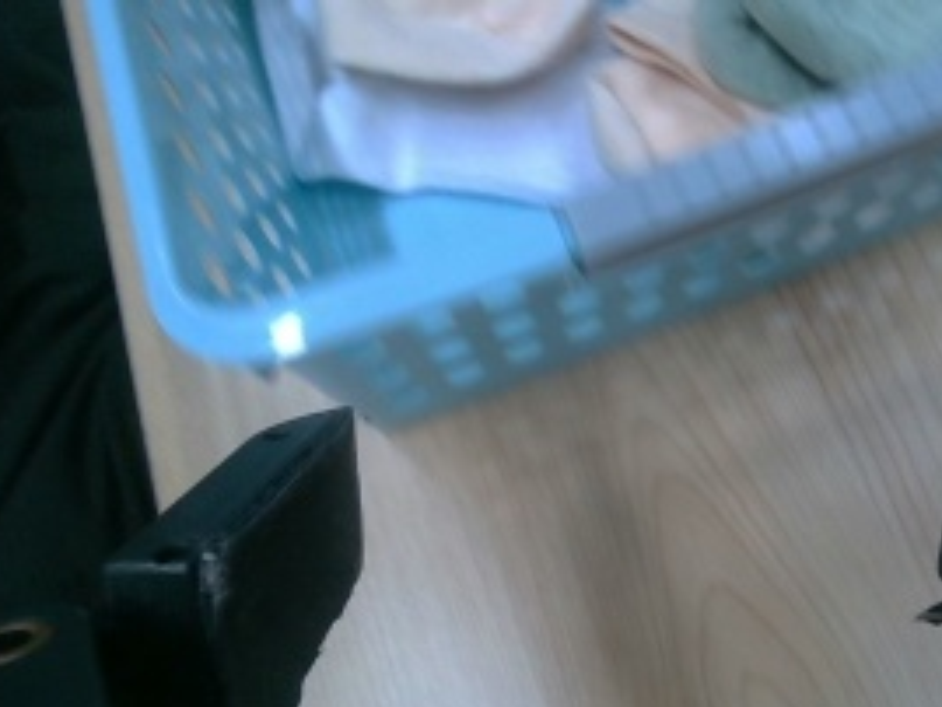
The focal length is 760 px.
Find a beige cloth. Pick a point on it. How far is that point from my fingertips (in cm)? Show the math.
Where the fingertips would meet: pixel (636, 463), depth: about 11.2 cm
Beige cloth: pixel (435, 43), depth: about 20.7 cm
Ahead = object depth - fingertip depth = 20.7 - 11.2 = 9.5 cm
Right of the fingertips: about -4.7 cm
Down from the fingertips: about -10.9 cm
Distance = sqrt(ahead^2 + right^2 + down^2) = sqrt(9.5^2 + (-4.7)^2 + (-10.9)^2) = 15.2 cm
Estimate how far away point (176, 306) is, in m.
0.121
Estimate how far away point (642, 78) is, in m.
0.209
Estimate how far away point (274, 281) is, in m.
0.167
